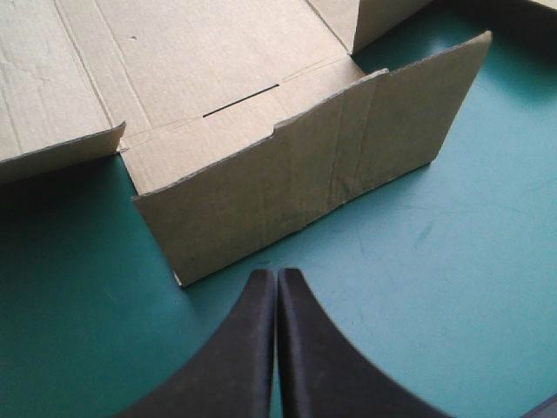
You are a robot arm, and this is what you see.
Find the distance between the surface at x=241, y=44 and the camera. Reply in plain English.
32cm or so.
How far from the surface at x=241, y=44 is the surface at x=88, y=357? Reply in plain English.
approx 23cm
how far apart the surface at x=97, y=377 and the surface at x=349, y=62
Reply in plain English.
It's about 25cm.
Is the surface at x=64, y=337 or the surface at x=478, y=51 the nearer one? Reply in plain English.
That's the surface at x=478, y=51.
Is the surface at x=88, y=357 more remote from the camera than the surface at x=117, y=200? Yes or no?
no
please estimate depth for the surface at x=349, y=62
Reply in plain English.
That's 31cm.
